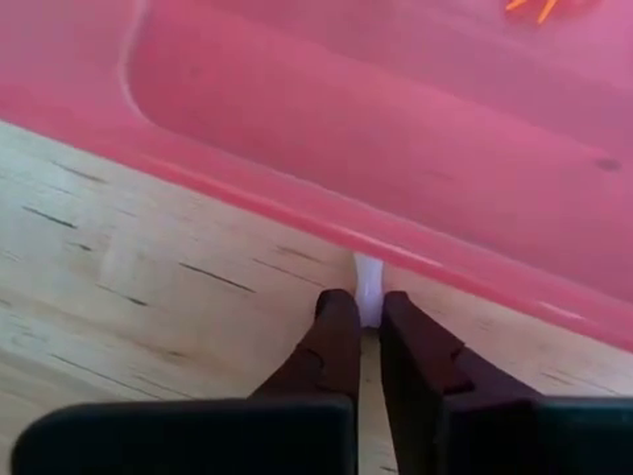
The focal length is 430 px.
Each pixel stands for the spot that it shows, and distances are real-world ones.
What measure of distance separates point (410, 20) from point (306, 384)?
78 millimetres

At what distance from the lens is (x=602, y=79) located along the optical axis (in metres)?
0.091

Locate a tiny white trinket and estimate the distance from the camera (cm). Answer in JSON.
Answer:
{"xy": [368, 280], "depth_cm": 9.6}

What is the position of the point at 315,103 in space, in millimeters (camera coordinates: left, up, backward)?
(0, 29, -94)

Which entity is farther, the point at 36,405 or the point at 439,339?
the point at 36,405

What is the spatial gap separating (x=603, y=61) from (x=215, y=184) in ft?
0.297

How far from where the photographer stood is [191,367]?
0.099 m

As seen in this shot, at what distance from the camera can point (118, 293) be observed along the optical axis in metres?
0.098

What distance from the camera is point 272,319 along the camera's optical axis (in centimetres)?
9.8

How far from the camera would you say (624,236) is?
0.095 meters

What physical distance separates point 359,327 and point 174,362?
4.5cm

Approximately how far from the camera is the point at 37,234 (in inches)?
3.83

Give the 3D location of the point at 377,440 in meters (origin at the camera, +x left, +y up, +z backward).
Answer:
(-0.014, -0.047, -0.099)

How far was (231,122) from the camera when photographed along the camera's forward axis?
0.310 ft

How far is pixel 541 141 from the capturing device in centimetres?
9.3

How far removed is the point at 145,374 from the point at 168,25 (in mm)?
78

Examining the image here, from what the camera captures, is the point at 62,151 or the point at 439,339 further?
the point at 62,151
